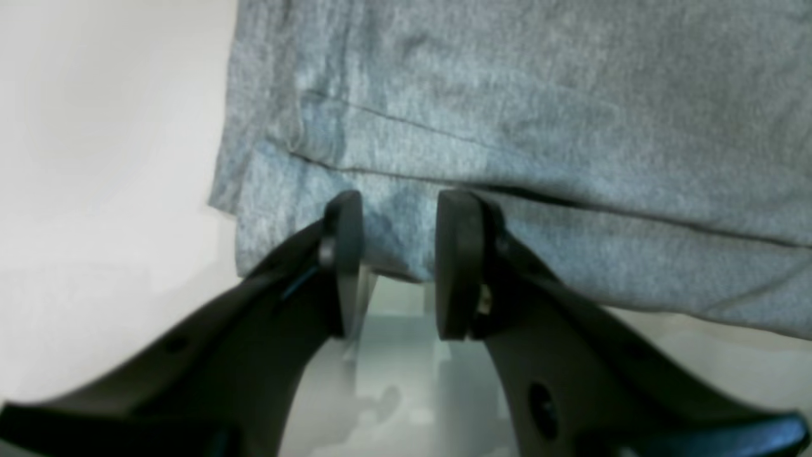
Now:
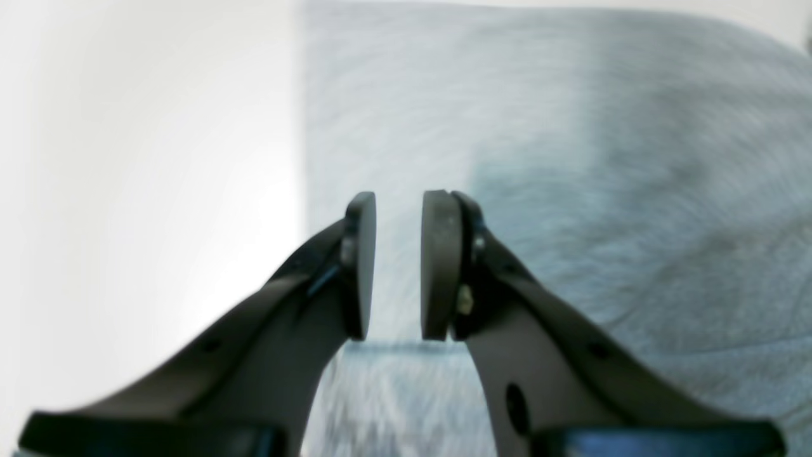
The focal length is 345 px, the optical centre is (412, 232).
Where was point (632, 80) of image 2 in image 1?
[640, 106]
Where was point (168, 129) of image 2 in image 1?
out of view
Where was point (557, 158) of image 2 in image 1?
[545, 165]
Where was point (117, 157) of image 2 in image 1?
out of view
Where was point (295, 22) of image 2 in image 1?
out of view
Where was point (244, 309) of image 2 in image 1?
on the gripper
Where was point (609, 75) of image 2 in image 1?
[621, 91]
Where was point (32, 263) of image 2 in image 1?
out of view
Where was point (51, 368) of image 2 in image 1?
out of view
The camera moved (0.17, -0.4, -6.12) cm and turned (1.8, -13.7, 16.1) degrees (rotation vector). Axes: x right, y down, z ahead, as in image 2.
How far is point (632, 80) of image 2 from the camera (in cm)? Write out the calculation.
Same point in image 1: (640, 106)
Lens distortion: small
Corrected for the turn = (640, 106) rotated by (-1.8, 13.7, -16.1) degrees = (721, 12)
Shift in x = 721 - 632 = 89 px
Pixels from centre = 721 - 412 = 309 px
Depth = (focal length * move right - pixels from centre * move ahead) / shift = (345 * 0.17 - 309 * (-6.12)) / 89 = (58.65 - (-1891.08)) / 89 = 1949.73 / 89 = 21.9 cm
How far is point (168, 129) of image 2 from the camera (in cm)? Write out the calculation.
Same point in image 1: out of view, so can't triangulate
Estimated depth ~ 21.1 cm
